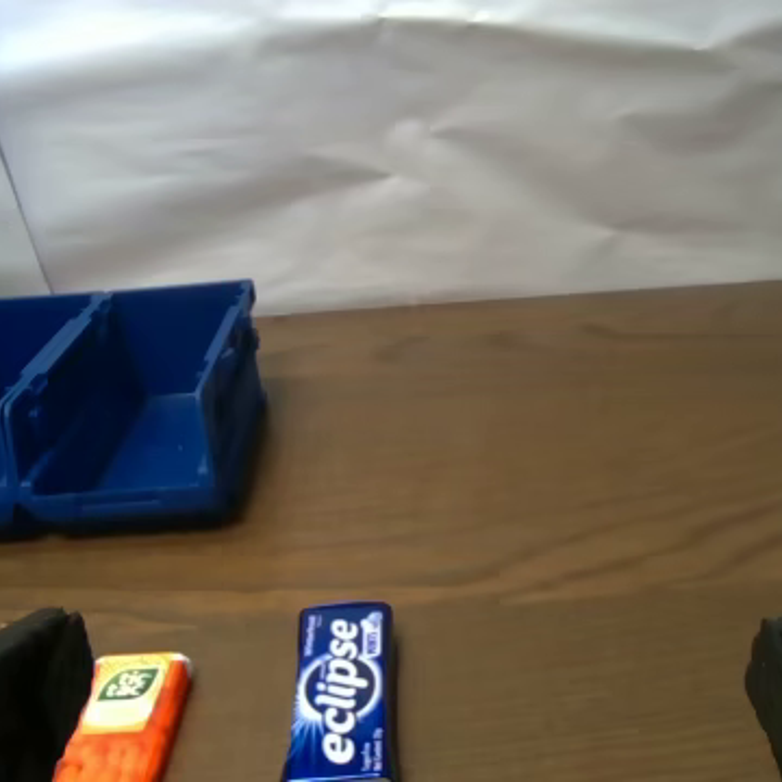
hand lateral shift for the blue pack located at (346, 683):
Left by 3.2 centimetres.
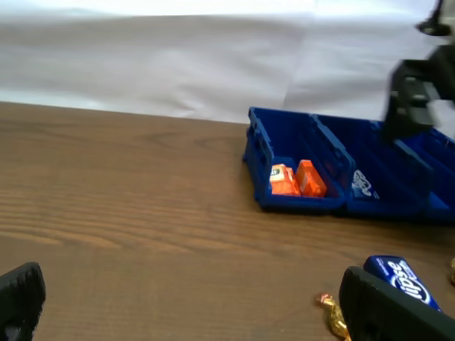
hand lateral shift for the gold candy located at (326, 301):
Right by 12.2 centimetres.
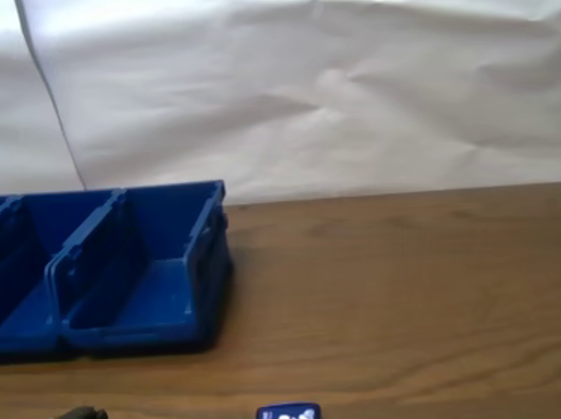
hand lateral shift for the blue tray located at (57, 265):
Left by 20.8 centimetres.
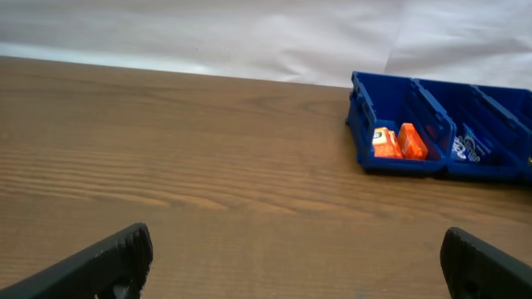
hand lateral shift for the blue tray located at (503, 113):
Right by 26.8 centimetres.
